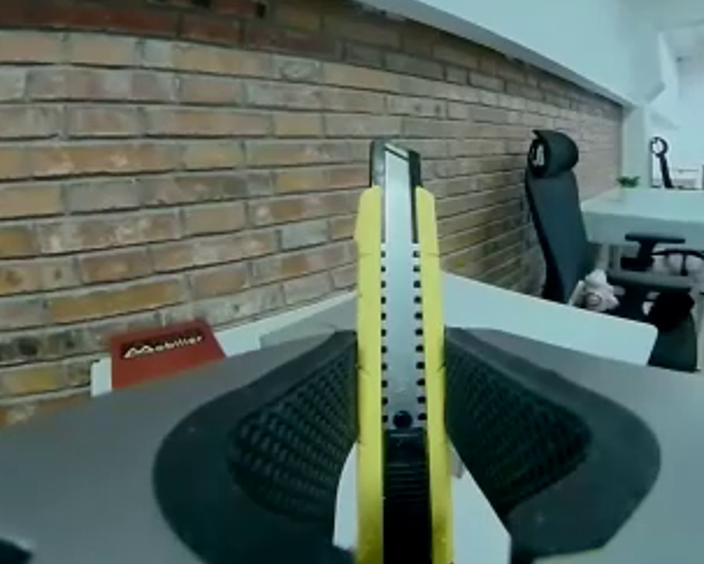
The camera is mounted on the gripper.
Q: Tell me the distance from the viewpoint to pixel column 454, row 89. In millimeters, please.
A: 880 millimeters
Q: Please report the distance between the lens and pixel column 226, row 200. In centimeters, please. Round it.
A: 62 centimeters
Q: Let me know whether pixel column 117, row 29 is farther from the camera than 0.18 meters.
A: yes
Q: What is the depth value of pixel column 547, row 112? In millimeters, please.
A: 1256 millimeters
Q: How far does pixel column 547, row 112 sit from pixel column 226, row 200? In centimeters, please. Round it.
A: 138 centimeters
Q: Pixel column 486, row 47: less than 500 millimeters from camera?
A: no
